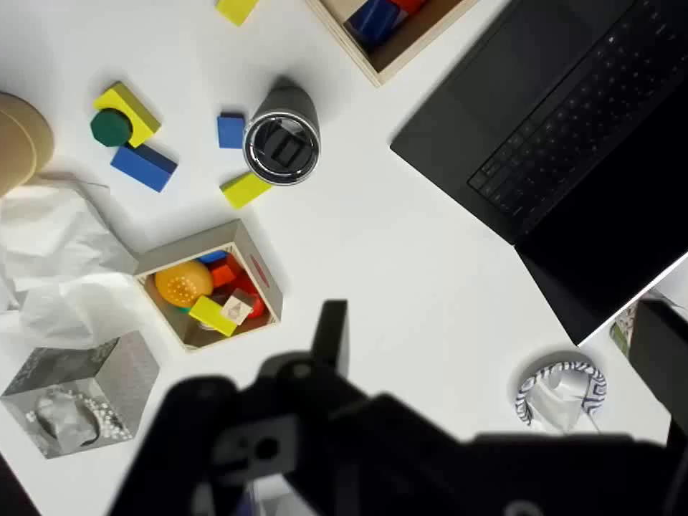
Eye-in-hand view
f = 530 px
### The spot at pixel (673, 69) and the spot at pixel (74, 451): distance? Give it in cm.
Around 88.8 centimetres, point to point.

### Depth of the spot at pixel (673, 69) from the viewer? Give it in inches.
Roughly 23.6 inches.

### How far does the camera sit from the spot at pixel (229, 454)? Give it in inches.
Approximately 4.3 inches.

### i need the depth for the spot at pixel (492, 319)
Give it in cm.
79.5 centimetres, roughly.

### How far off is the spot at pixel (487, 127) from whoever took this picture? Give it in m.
It's about 0.634 metres away.

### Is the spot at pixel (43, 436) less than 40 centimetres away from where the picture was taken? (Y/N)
N.

